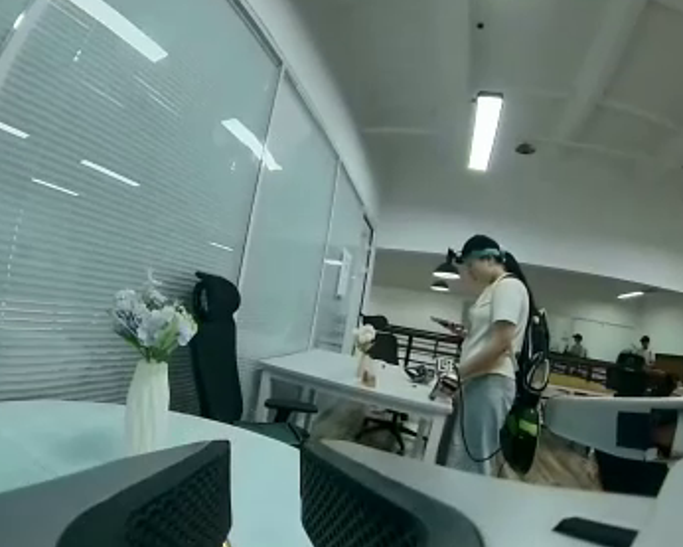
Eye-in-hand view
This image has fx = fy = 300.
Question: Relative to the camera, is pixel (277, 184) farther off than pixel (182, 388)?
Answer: yes

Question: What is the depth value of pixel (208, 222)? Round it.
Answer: Its depth is about 1.1 meters.

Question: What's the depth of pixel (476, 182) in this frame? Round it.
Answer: It's about 4.3 meters away.

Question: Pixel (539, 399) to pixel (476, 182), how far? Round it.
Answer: The distance is about 3.6 meters.

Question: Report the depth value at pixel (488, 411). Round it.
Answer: Estimated at 1.3 meters.

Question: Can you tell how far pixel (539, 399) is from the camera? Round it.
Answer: I'd estimate 1.3 meters.

